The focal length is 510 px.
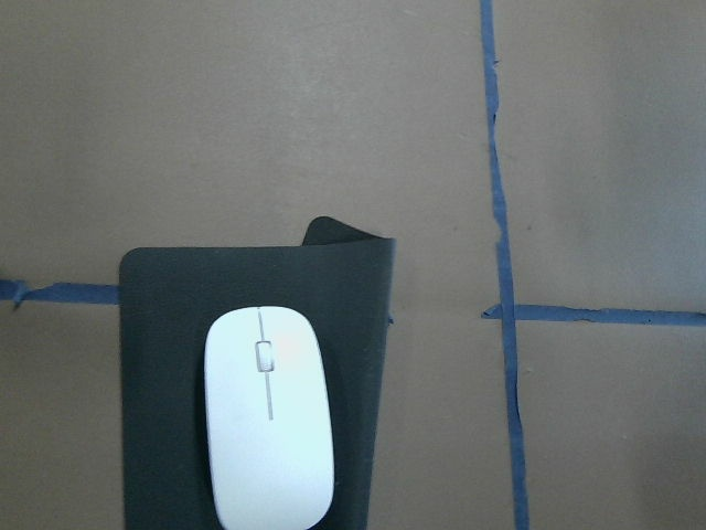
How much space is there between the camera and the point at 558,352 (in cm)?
33.1

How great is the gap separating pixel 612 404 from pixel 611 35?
0.288 m

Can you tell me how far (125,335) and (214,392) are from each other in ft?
0.185

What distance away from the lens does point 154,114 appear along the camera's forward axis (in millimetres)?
288

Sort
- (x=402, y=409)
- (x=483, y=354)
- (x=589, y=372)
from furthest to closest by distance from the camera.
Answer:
(x=589, y=372) > (x=483, y=354) > (x=402, y=409)

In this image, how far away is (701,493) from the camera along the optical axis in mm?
340

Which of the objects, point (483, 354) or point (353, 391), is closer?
point (353, 391)

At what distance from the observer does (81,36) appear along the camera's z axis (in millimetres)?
285

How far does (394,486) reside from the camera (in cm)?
28.1

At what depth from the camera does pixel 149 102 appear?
0.945 ft

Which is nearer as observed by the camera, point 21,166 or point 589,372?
point 21,166

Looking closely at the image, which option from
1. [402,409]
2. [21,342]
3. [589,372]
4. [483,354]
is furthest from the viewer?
[589,372]

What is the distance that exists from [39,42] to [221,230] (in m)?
0.141

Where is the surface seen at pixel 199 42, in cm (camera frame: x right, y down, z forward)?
(-9.2, -13.4, 30.5)

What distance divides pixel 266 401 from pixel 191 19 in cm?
22.8

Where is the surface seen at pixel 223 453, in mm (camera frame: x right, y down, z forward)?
(-59, 84, 234)

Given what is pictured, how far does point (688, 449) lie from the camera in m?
0.345

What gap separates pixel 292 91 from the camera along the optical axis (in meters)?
0.316

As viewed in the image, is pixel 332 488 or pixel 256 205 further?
pixel 256 205

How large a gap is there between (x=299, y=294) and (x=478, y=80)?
0.669ft

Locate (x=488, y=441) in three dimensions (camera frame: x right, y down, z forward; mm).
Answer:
(80, 102, 303)

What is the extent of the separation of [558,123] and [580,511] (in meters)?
0.262

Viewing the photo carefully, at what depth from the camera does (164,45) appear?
0.298 metres
